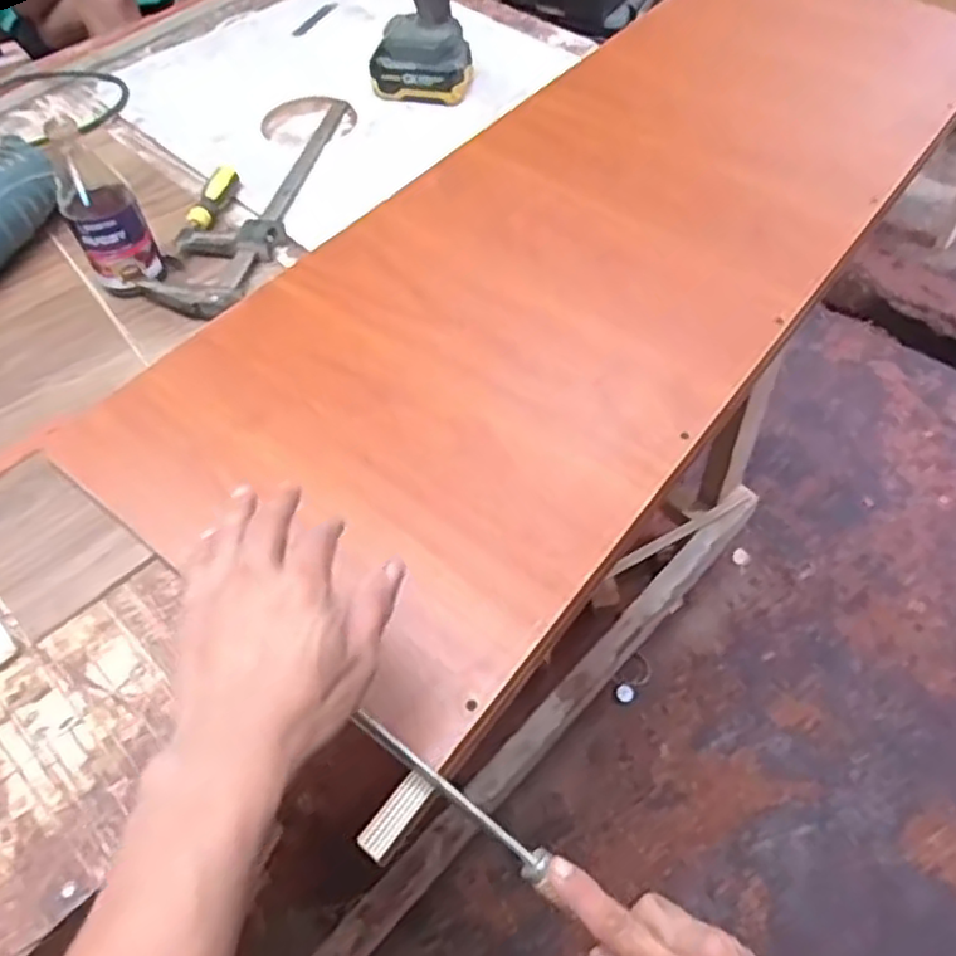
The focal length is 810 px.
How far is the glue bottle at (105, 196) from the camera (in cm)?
73.7
